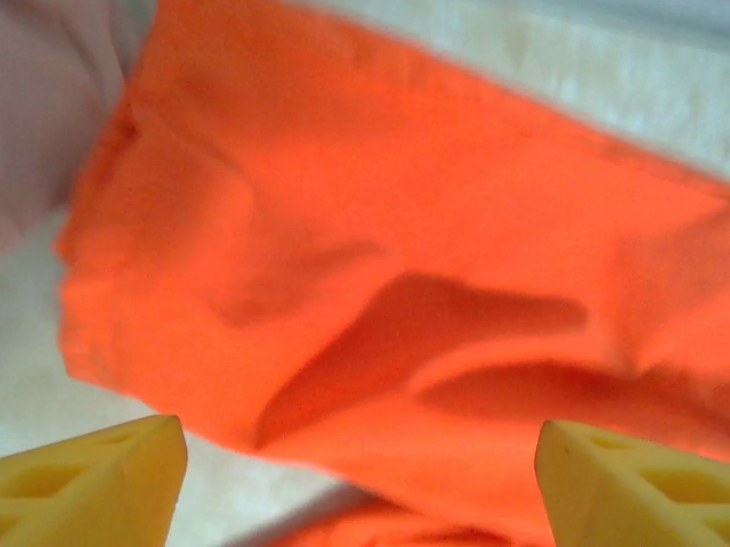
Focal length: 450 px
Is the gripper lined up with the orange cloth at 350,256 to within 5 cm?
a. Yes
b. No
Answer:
a
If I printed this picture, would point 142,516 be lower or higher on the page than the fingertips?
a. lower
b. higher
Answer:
a
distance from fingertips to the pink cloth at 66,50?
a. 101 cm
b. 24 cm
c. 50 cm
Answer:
b
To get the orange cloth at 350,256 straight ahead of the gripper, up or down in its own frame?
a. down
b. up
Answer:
a
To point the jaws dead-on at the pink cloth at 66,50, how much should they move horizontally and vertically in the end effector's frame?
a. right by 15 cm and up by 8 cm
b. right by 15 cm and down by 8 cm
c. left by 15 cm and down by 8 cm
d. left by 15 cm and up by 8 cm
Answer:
d
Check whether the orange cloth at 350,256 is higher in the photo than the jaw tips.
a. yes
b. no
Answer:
a
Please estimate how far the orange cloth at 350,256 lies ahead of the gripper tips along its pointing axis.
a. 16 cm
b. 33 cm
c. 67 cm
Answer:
a
